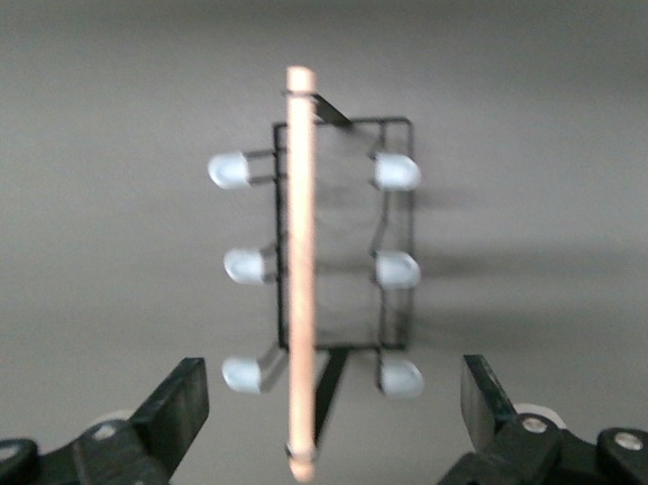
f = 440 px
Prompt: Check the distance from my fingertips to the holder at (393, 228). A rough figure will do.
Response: About 0.27 m.

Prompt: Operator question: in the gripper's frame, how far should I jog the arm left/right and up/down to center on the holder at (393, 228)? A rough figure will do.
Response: 0.04 m right, 0.03 m up.

